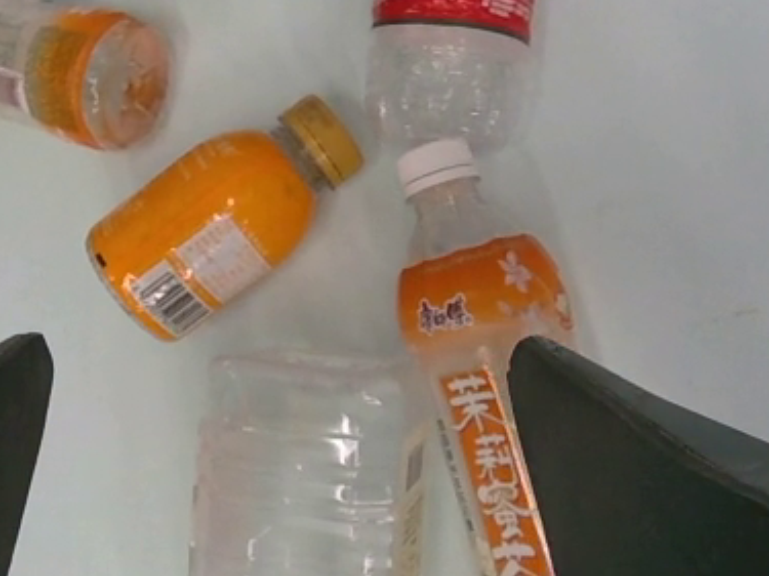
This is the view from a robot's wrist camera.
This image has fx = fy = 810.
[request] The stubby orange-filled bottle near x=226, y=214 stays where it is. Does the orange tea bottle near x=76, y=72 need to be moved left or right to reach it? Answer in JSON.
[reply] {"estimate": "right"}
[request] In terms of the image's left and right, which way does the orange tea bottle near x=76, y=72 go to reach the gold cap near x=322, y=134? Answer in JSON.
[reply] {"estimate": "right"}
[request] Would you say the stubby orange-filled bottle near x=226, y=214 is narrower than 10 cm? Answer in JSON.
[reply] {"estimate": true}
